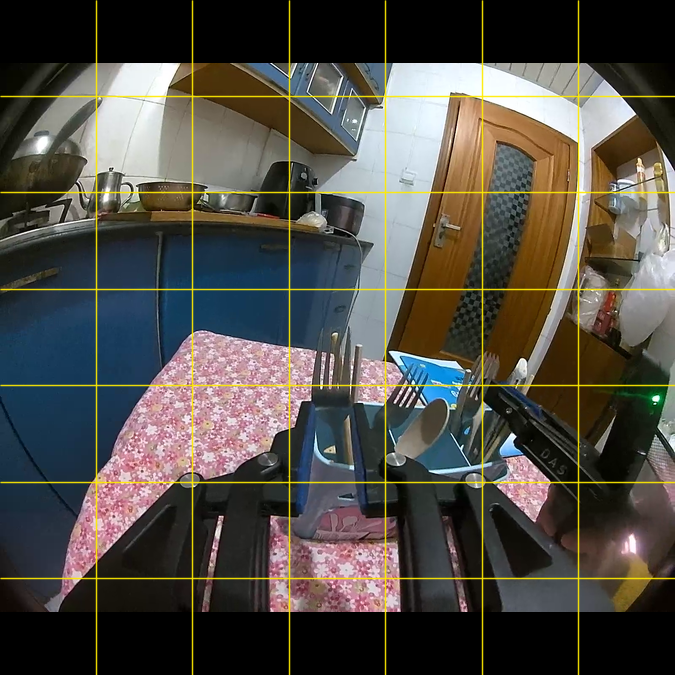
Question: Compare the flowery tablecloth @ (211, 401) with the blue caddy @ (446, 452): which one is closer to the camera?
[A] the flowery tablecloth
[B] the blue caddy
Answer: B

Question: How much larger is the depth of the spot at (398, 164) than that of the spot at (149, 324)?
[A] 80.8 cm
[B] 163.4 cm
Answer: A

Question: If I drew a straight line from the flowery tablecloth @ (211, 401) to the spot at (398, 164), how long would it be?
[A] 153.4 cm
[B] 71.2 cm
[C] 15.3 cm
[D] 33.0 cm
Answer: A

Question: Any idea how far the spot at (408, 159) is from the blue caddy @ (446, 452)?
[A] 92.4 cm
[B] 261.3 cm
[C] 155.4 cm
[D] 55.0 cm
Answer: C

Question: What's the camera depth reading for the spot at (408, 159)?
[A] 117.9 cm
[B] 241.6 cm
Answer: A

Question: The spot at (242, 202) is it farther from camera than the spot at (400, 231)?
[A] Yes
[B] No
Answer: B

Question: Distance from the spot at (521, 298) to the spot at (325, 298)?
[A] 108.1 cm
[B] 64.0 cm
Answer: A

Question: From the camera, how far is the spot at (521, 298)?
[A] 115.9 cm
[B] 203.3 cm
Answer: A

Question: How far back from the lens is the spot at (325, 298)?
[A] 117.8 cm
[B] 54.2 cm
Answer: A

